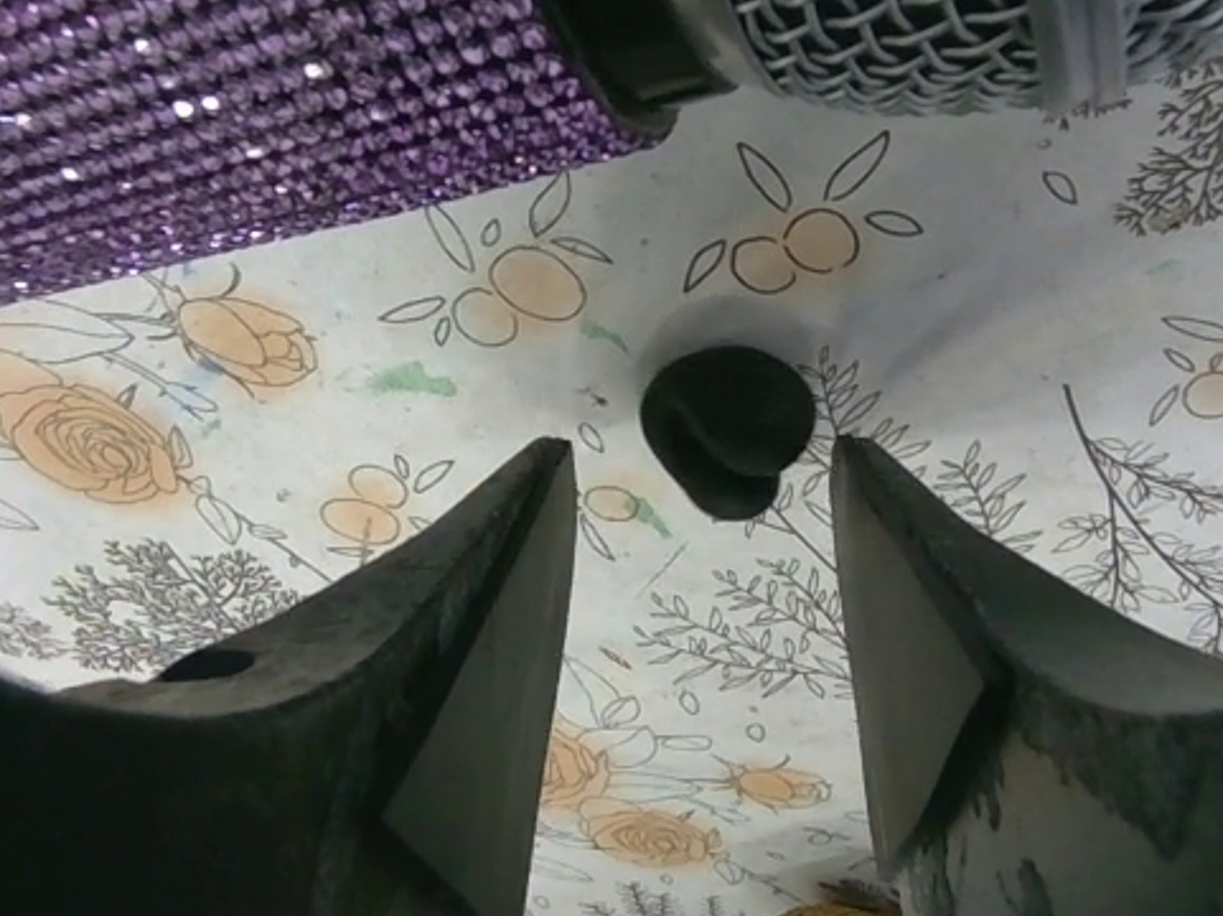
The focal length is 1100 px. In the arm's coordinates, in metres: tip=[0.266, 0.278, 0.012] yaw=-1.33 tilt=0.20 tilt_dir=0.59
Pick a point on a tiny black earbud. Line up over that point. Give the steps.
Tiny black earbud: pixel (731, 403)
Where the gripper would land: (701, 460)
Error right in the picture ≈ 0.004 m
Error up in the picture ≈ 0.008 m
Picture right, in the arm's axes = (cos(yaw), sin(yaw)) = (cos(-1.33), sin(-1.33)) = (0.238, -0.971)
Picture up, in the arm's axes = (-sin(yaw), cos(yaw)) = (0.971, 0.238)
Move = error right · picture right + error up · picture up = 0.004 · (0.238, -0.971) + 0.008 · (0.971, 0.238) = (0.009, -0.002) m
Goal = tip + move = (0.266, 0.278) + (0.009, -0.002) = (0.275, 0.276) m
Distance to move = √(0.009² + (-0.002)²) = 0.009 m
Lined up to begin with (within 0.02 m)? 0.009 < 0.02, so yes
